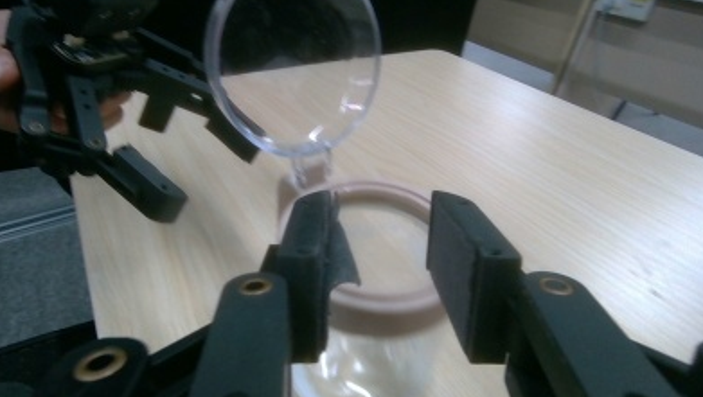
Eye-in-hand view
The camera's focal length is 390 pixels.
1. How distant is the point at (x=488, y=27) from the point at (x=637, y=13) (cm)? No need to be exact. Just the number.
58
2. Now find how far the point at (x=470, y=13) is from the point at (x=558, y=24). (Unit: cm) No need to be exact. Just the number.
42
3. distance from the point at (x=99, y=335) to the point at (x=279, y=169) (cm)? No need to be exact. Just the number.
19
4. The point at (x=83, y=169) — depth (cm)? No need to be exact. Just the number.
18
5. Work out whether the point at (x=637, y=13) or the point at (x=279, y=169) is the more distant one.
point at (x=637, y=13)
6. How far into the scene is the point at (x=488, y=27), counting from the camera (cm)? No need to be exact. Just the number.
177
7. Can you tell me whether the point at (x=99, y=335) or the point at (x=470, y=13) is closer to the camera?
point at (x=99, y=335)
